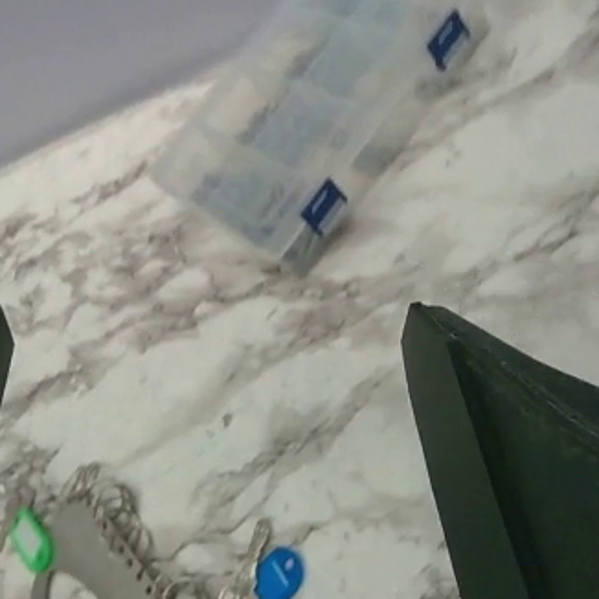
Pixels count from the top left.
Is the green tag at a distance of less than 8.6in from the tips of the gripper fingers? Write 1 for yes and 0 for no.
0

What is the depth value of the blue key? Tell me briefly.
About 13.5in from the camera.

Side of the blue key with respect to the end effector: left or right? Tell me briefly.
I'd say right.

